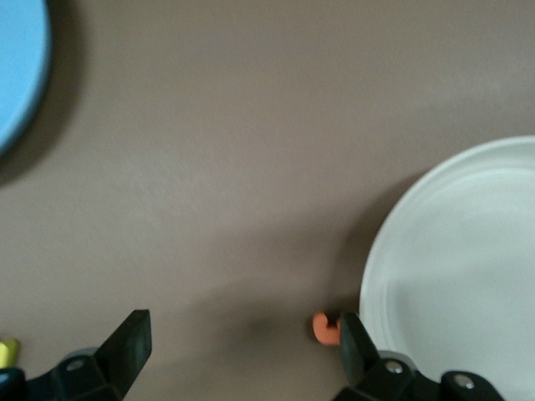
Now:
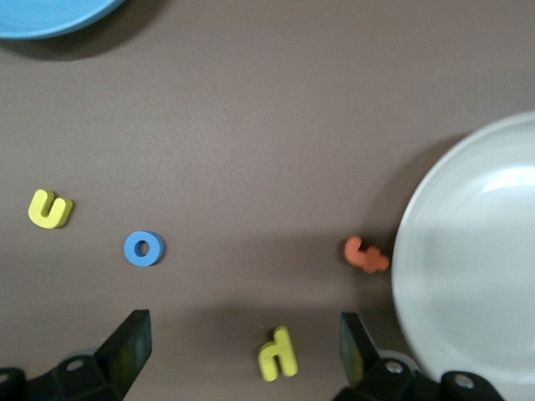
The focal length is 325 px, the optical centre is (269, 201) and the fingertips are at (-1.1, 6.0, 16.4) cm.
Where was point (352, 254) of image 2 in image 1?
[321, 332]
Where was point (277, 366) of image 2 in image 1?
out of view
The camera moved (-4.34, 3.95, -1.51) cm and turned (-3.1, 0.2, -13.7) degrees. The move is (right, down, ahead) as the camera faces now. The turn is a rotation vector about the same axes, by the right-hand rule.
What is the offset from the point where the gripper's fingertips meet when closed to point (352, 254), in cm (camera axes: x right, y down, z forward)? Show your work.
Same point in image 1: (321, 332)
Lens distortion: small
Without the rotation = (321, 332) rotated by (3.1, -0.2, 13.7) degrees = (289, 320)
Shift in y = 320 − 254 = 66 px
Pixels from centre = 320 − 201 = 119 px
Depth = (focal length × move down − pixels from centre × move ahead) ÷ shift = (325 × 3.95 − 119 × (-1.51)) ÷ 66 = (1283.75 − (-179.69)) ÷ 66 = 1463.44 ÷ 66 = 22.2 cm
Right of the camera = (x − centre x) × depth ÷ focal length = (352 − 269) × 22.2 ÷ 325 = 5.7 cm
Down from the camera = (y − centre y) × depth ÷ focal length = (254 − 201) × 22.2 ÷ 325 = 3.6 cm
From the fingertips = (right, down, depth) − fingertips = (5.7, 3.6, 22.2) − (-1.1, 6.0, 16.4) = (6.8, -2.4, 5.8) cm
Would the fingertips close on that exact spot? no
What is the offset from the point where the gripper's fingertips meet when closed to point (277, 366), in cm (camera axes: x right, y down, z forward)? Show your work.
Same point in image 1: out of view, so can't triangulate
Estimated depth ≈ 23.1 cm
Right of the camera = (x − centre x) × depth ÷ focal length = (277 − 269) × 23.1 ÷ 325 = 0.6 cm
Down from the camera = (y − centre y) × depth ÷ focal length = (366 − 201) × 23.1 ÷ 325 = 11.7 cm
From the fingertips = (right, down, depth) − fingertips = (0.6, 11.7, 23.1) − (-1.1, 6.0, 16.4) = (1.7, 5.7, 6.7) cm
Would the fingertips close on that exact spot? no
